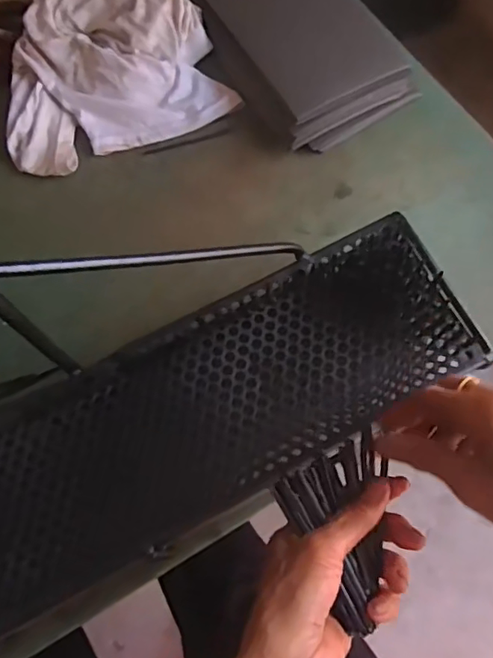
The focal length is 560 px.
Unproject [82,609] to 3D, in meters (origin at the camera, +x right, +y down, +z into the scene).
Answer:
(-0.127, 0.218, 0.437)

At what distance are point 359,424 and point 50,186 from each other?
1.360ft

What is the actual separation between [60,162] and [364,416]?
41.4cm

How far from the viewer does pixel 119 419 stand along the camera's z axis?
0.442 metres

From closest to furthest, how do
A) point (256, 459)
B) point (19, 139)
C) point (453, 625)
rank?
point (256, 459) → point (19, 139) → point (453, 625)

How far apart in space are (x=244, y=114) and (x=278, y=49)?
0.284 feet

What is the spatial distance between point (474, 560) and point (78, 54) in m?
1.002

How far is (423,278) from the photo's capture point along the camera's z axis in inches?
17.41

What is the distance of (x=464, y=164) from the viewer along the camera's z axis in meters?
0.616

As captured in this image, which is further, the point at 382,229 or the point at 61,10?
the point at 61,10

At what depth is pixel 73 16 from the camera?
639mm

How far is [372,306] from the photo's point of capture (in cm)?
45.0

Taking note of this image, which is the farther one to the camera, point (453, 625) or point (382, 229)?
point (453, 625)

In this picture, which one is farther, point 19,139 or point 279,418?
point 19,139

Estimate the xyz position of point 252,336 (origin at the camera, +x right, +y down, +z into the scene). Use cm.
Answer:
(0.5, 0.6, 44.8)

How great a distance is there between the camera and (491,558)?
99.0 centimetres

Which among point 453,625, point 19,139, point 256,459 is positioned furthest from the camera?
point 453,625

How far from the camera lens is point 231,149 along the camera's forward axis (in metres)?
0.608

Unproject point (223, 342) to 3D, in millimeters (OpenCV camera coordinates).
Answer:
(-18, 11, 447)

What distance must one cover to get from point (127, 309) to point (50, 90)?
0.288 metres

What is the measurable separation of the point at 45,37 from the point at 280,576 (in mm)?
615

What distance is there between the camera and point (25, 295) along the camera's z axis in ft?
1.608

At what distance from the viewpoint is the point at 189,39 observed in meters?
0.630
